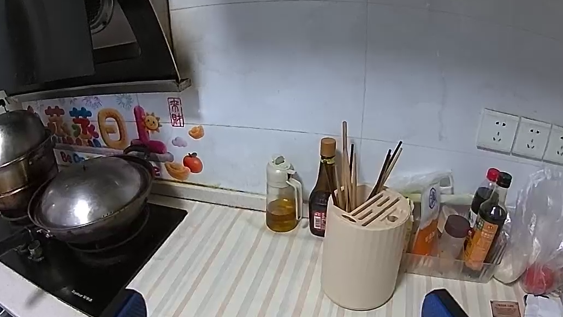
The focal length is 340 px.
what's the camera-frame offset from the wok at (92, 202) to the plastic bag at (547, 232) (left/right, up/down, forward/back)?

right by 43.1 inches, down by 2.8 inches and back by 4.0 inches

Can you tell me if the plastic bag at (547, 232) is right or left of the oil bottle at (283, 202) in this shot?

right

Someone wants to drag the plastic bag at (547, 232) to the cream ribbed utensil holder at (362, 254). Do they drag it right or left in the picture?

left

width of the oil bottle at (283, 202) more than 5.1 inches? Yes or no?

no

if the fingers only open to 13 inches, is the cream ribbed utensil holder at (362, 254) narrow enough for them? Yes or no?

yes

